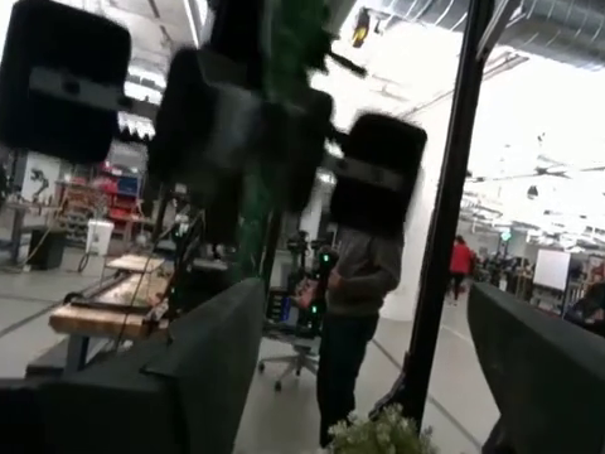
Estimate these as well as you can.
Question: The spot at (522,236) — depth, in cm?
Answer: Roughly 497.3 centimeters.

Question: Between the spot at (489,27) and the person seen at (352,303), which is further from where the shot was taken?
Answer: The person seen at (352,303).

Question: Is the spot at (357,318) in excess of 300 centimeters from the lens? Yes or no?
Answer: No.

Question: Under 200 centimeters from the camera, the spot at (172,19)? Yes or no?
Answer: No.

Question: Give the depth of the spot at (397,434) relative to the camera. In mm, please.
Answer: Roughly 588 millimeters.

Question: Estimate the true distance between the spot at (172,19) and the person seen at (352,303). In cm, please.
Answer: Roughly 349.8 centimeters.

